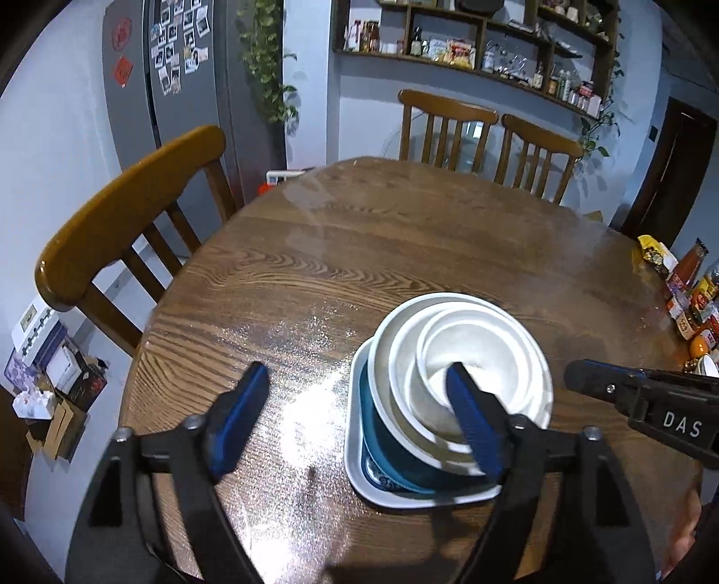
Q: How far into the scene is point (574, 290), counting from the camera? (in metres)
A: Approx. 0.337 m
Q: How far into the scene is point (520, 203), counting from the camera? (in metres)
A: Approx. 0.517 m
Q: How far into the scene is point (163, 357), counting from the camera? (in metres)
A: Approx. 0.228 m
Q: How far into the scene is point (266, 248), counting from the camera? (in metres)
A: Approx. 0.353 m
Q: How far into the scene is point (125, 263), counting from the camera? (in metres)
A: Approx. 0.295 m
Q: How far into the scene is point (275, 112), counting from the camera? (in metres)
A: Approx. 1.038 m
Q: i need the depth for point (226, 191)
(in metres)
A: Approx. 0.488 m
